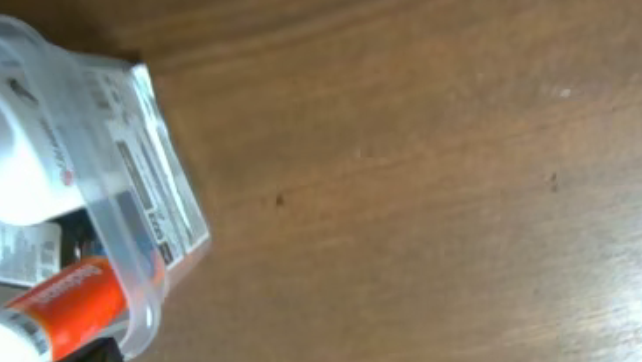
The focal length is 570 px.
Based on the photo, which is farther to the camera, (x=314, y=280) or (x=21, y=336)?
(x=314, y=280)

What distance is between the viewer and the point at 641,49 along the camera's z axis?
25.8cm

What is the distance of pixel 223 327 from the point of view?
324mm

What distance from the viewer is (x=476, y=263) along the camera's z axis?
29.2cm

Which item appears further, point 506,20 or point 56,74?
point 506,20

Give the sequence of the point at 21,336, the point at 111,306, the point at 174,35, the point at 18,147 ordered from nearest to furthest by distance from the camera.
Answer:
the point at 21,336 < the point at 18,147 < the point at 111,306 < the point at 174,35

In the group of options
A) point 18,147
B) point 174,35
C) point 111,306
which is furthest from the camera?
point 174,35

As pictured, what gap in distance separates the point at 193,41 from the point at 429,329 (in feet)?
0.641

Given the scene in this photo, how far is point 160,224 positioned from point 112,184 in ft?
0.114

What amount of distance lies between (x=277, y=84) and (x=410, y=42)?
0.071 meters

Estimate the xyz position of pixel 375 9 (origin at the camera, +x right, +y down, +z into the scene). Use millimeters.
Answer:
(27, -85, 277)

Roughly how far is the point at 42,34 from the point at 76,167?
13.4 cm

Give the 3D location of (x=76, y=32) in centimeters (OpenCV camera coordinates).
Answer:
(-12.6, -7.7, 30.6)

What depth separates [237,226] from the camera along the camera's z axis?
311 millimetres

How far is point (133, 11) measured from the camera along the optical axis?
299 millimetres

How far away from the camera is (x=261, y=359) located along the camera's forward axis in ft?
1.062

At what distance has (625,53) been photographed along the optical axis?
26.0cm

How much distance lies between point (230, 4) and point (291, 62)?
0.138 feet

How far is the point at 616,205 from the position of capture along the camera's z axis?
274mm

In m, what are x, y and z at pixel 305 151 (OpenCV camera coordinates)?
(-0.007, -0.016, 0.297)

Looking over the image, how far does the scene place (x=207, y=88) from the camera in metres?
0.299

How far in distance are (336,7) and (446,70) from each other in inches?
2.49

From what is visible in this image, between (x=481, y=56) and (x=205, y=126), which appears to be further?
(x=205, y=126)
